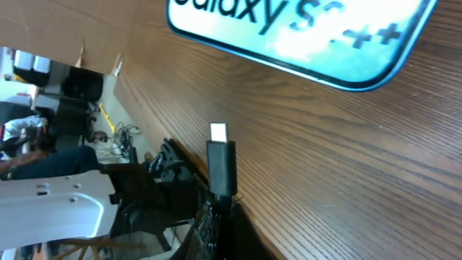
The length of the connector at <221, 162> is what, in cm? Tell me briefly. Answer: I'd say 2.9 centimeters.
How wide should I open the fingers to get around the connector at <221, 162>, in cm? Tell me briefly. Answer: My estimate is 1.1 centimeters.
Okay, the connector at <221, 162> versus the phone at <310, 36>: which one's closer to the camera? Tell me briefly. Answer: The nearer one is the phone.
